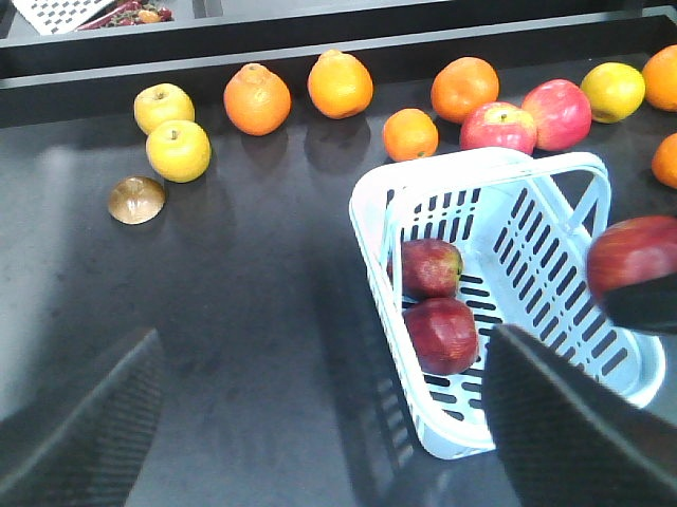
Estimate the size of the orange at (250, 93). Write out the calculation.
Real size ~ 9.0 cm
Edges: (232, 76), (280, 123)
Size in pixels = sqrt((280 - 232)**2 + (123 - 76)**2) = 67 px
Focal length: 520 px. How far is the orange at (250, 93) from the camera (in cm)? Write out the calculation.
Distance = focal length * real size / size in pixels = 520 * 9.0 / 67 = 69.9 cm
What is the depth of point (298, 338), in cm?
57.0
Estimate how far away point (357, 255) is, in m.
0.64
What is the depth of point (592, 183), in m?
0.42
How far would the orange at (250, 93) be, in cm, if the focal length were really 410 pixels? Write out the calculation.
Distance = focal length * real size / size in pixels = 410 * 9.0 / 67 = 55.1 cm
